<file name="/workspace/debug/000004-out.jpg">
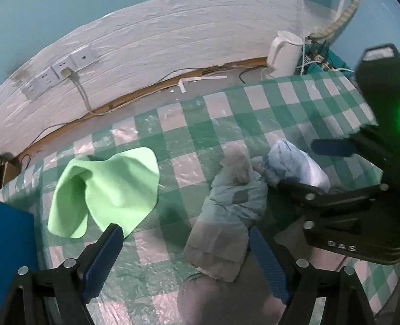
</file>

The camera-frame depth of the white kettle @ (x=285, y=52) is 600 mm.
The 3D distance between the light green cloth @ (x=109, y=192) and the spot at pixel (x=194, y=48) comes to 709 mm.
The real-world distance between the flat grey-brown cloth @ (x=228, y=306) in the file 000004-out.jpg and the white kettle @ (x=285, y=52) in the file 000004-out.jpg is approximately 823 mm.
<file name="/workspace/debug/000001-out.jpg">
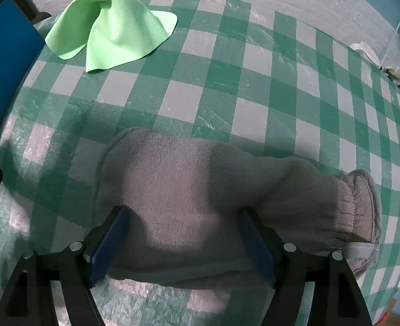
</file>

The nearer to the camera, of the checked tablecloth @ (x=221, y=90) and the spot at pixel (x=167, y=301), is the spot at pixel (x=167, y=301).
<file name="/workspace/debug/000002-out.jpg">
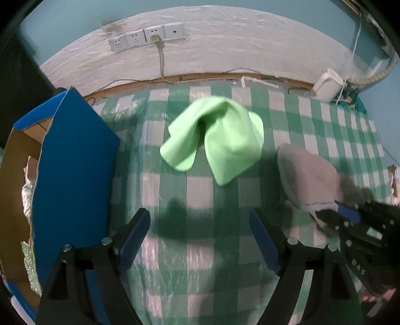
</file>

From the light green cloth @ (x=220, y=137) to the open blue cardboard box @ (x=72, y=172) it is 156 mm.
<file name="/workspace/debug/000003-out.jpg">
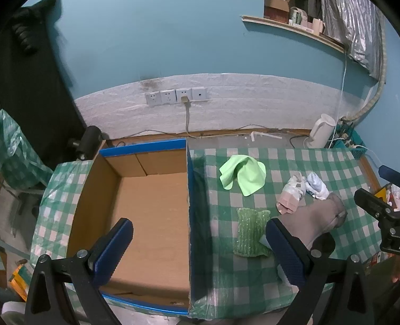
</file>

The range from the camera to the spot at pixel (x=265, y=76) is 732 mm.
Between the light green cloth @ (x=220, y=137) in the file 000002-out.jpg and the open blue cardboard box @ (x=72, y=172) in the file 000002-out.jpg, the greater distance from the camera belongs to the light green cloth.
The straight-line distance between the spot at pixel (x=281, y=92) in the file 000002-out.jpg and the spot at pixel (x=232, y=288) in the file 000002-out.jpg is 284 mm.
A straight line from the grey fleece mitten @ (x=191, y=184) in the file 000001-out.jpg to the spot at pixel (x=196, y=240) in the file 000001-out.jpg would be 36 mm long.
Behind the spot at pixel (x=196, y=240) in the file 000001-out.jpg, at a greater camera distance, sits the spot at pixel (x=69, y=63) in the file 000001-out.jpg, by 25 mm.
